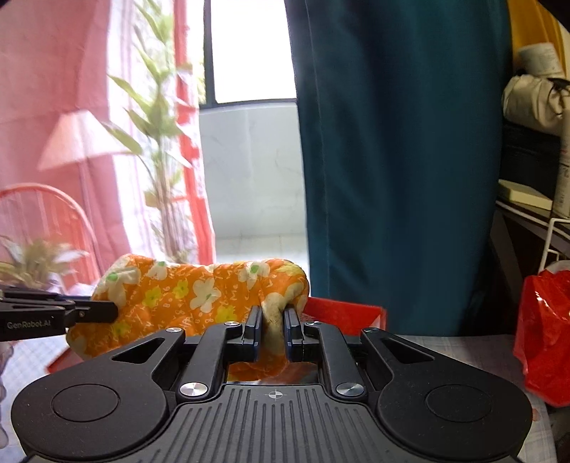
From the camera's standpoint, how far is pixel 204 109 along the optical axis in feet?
5.972

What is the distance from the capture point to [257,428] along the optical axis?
0.045 m

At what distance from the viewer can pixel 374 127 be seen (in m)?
0.301

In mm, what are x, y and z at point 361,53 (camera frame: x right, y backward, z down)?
(113, -260, -251)

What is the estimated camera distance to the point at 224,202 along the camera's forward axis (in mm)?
2069

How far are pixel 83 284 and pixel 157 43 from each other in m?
0.762

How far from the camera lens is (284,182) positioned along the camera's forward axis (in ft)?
6.477

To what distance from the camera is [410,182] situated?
1.007 feet

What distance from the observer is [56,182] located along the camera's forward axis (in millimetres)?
446

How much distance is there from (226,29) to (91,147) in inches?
71.64

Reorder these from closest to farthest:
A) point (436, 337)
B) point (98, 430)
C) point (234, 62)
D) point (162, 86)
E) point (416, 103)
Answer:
point (98, 430)
point (416, 103)
point (436, 337)
point (162, 86)
point (234, 62)

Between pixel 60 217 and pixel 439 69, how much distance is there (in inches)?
29.66

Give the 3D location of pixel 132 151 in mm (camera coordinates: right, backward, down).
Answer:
(-403, -651, -282)

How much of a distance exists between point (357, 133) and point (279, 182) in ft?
5.578

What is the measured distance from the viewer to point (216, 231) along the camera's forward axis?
217.0 centimetres

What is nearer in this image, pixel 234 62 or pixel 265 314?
pixel 265 314

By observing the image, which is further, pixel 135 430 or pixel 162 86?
pixel 162 86

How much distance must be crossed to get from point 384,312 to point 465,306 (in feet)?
0.684

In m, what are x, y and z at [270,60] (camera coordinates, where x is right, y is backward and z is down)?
(-0.016, -1.667, -1.445)

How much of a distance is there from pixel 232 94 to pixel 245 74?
19.0 cm

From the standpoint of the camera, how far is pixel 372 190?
340 mm

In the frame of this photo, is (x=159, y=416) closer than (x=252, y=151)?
Yes

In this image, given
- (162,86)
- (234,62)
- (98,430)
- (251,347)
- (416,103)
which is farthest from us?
(234,62)
